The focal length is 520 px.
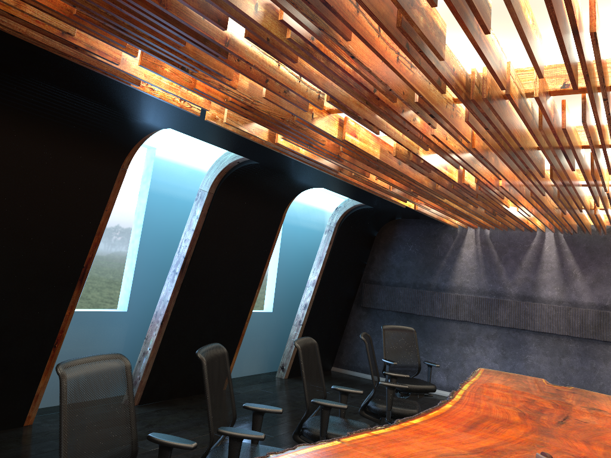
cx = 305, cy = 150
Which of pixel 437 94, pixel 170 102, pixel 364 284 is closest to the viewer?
pixel 437 94

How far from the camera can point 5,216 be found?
4.61 m

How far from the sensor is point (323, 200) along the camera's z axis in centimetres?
1125

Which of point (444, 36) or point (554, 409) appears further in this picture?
point (554, 409)

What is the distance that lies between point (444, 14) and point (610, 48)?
4.14ft

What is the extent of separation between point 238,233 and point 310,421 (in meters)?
3.14

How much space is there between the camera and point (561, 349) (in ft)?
27.5

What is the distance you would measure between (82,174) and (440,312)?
273 inches

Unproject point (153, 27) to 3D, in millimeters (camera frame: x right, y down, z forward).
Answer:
(-775, -630, 2671)

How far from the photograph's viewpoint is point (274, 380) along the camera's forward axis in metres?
8.75

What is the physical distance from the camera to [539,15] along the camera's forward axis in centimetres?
338

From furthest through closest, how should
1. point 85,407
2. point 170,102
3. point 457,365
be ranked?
point 457,365
point 170,102
point 85,407

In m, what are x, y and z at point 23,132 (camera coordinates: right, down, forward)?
(-2.46, -0.16, 4.56)

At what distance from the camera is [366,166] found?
5.50 metres

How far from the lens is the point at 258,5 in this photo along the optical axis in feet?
8.20

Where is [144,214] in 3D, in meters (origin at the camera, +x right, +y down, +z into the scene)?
(-2.22, 0.88, 7.20)

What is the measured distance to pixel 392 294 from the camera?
33.0 ft

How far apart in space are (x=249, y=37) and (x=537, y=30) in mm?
1442

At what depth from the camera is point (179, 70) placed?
3224mm

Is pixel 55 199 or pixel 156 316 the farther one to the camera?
pixel 156 316

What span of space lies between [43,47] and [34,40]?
10cm

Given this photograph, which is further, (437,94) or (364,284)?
(364,284)

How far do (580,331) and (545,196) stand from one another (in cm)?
338
